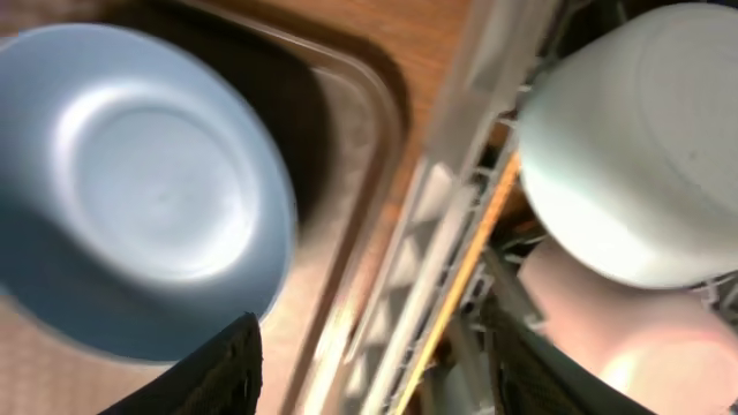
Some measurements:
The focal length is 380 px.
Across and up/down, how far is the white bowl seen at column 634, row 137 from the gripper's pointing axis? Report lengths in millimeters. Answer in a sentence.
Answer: To line the gripper up with the white bowl seen at column 634, row 137 in its own frame, it should move 92mm right and 40mm up.
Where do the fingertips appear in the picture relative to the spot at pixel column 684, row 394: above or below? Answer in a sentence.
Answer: The fingertips appear above the spot at pixel column 684, row 394 in the picture.
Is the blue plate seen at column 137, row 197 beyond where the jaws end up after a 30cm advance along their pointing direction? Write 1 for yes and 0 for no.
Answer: 0
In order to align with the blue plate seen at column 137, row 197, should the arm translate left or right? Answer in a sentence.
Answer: From the hand's current position, the blue plate seen at column 137, row 197 is to the left.
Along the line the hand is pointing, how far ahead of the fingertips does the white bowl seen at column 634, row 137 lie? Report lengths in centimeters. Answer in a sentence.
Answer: Counting only the direction the gripper points, the white bowl seen at column 634, row 137 is ahead of the jaw tips by 5.4cm.
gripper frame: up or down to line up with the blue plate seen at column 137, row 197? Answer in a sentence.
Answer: To aim directly at the blue plate seen at column 137, row 197, the end effector must shift, in its own frame, down.
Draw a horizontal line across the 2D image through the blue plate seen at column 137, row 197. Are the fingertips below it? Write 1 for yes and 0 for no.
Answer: 1.
